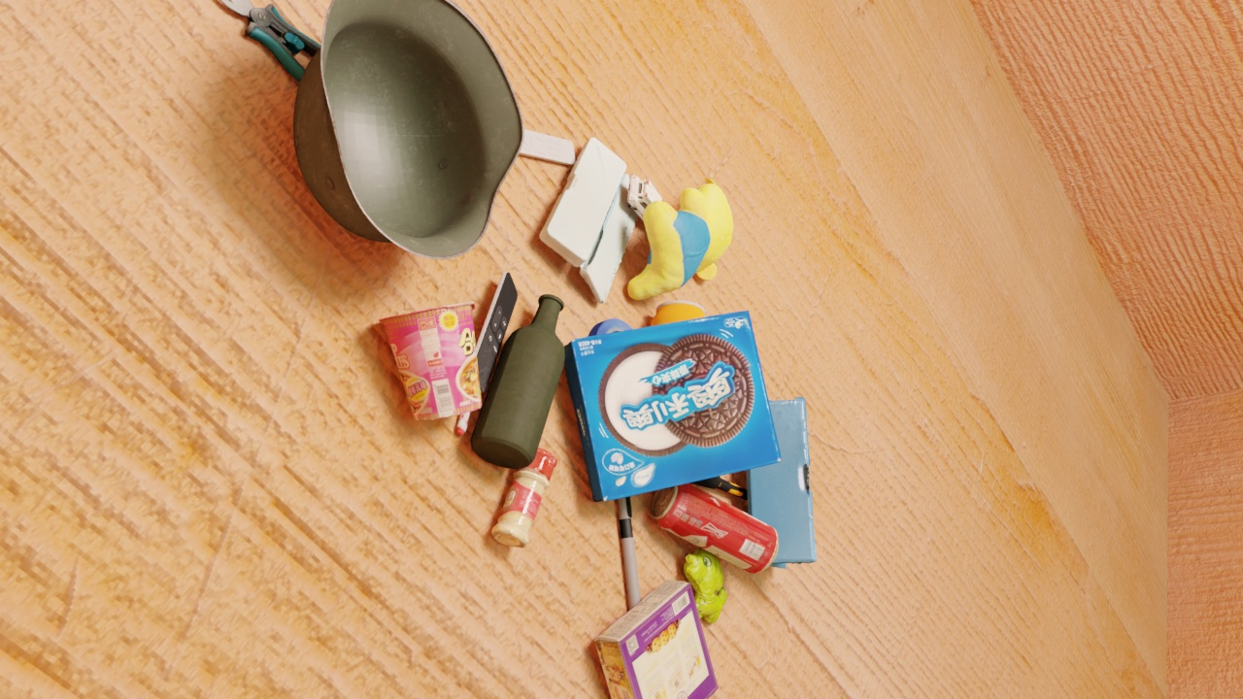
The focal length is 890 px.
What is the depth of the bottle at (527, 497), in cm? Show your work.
Edges: (541, 448), (505, 546)
True span ~ 11.4 cm
Apparent span = sqrt((541 - 505)**2 + (546 - 448)**2) = 104 px
Distance = focal length * true span / apparent span = 890 * 11.4 / 104 = 97.6 cm
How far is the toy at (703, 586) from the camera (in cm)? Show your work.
Edges: (690, 553), (716, 621)
True span ~ 9.5 cm
Apparent span = sqrt((716 - 690)**2 + (621 - 553)**2) = 73 px
Distance = focal length * true span / apparent span = 890 * 9.5 / 73 = 115.8 cm
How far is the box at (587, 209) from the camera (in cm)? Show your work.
Edges: (592, 138), (604, 302)
True span ~ 21.5 cm
Apparent span = sqrt((604 - 592)**2 + (302 - 138)**2) = 164 px
Distance = focal length * true span / apparent span = 890 * 21.5 / 164 = 116.7 cm
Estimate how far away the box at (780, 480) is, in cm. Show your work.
Edges: (773, 401), (785, 567)
True span ~ 23.8 cm
Apparent span = sqrt((785 - 773)**2 + (567 - 401)**2) = 166 px
Distance = focal length * true span / apparent span = 890 * 23.8 / 166 = 127.6 cm
